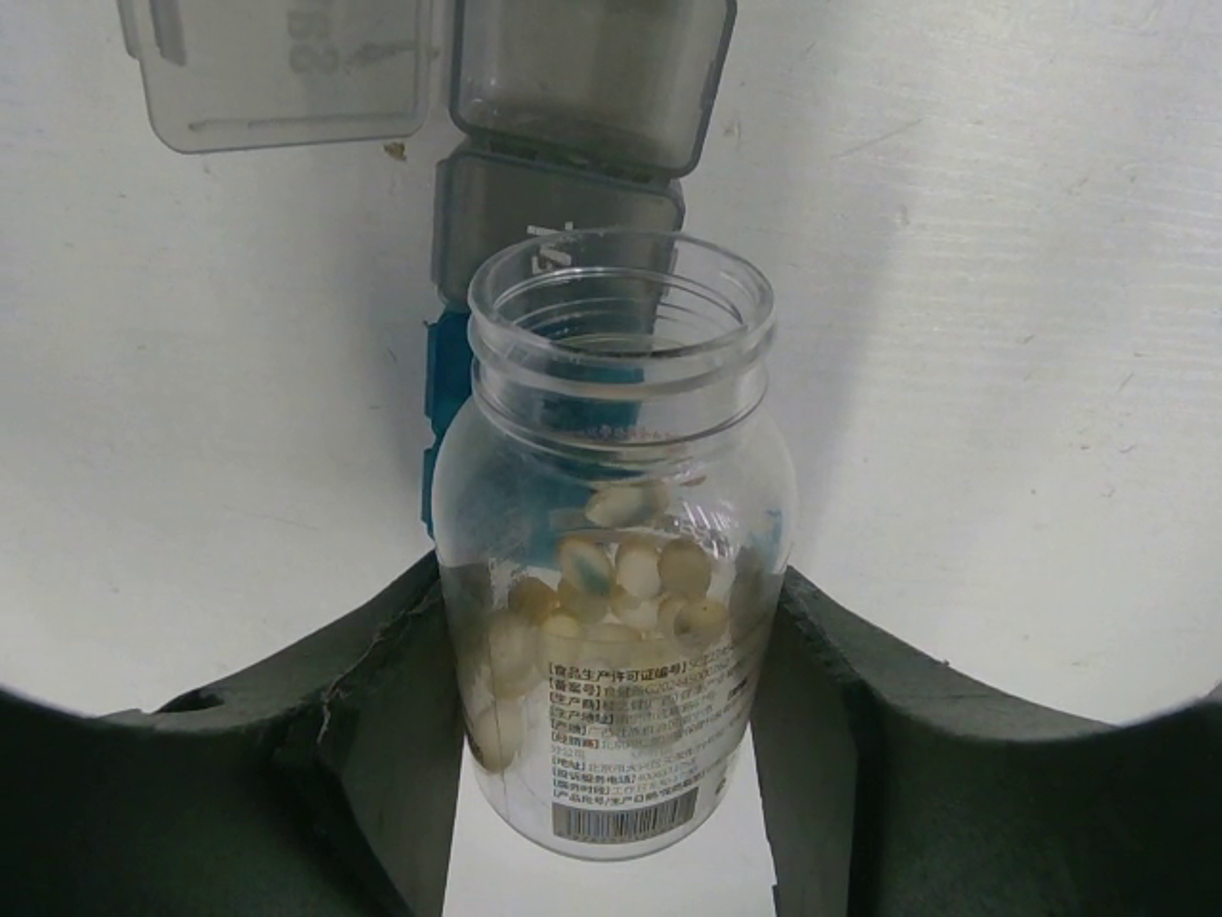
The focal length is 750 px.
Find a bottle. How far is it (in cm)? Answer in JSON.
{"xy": [613, 486], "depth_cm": 8.7}
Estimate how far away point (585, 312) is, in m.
0.11
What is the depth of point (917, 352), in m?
0.16
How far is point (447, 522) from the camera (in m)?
0.10
